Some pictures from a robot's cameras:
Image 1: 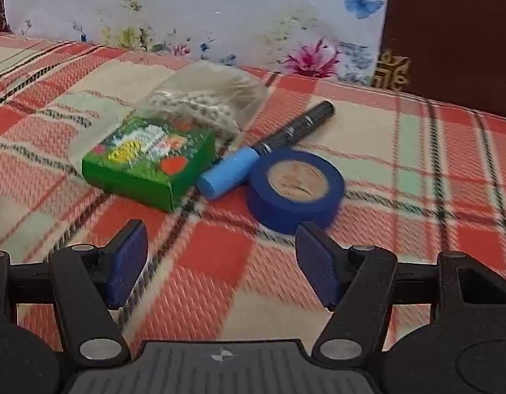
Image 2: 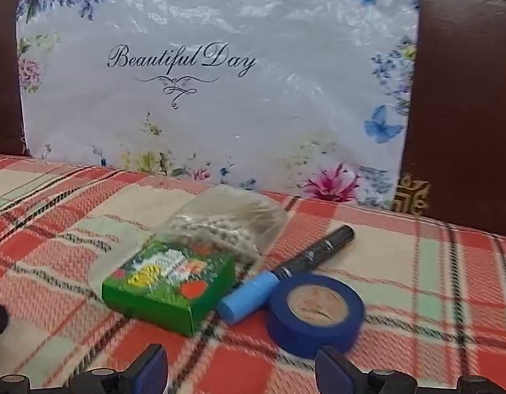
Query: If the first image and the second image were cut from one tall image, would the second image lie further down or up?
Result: Up.
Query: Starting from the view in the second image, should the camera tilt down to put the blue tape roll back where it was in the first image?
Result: Yes.
